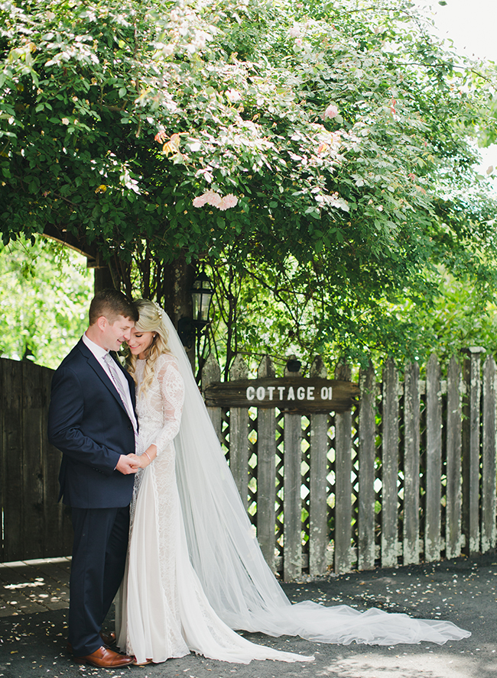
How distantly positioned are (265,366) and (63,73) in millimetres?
2615

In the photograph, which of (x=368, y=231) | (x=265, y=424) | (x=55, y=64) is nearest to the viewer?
(x=55, y=64)

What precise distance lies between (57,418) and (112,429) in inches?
12.2

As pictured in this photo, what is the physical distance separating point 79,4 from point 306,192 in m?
1.63

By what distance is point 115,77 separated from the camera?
3.26 metres

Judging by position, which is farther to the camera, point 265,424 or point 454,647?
point 265,424

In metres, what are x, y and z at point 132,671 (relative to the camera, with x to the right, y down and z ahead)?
(-0.62, 1.79, 3.28)

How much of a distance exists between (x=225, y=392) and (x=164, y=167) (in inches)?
69.8

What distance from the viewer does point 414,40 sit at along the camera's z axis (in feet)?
16.0

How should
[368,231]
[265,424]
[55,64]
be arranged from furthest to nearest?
1. [265,424]
2. [368,231]
3. [55,64]

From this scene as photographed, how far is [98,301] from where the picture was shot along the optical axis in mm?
3551

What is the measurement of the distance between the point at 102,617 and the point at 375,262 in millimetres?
3275

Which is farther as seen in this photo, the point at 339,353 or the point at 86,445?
the point at 339,353

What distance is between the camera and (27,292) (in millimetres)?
11805

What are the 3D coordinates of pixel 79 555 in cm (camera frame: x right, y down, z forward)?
(-93, 119, 335)

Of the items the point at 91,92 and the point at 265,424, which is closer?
the point at 91,92

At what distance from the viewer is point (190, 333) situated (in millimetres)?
5195

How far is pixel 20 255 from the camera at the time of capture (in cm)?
1031

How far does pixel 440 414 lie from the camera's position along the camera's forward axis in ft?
18.5

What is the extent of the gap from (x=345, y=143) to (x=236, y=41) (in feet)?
3.72

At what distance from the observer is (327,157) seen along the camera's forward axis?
395cm

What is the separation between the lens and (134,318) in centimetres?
363

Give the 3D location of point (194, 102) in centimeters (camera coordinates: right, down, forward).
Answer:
(-30, -133, 345)
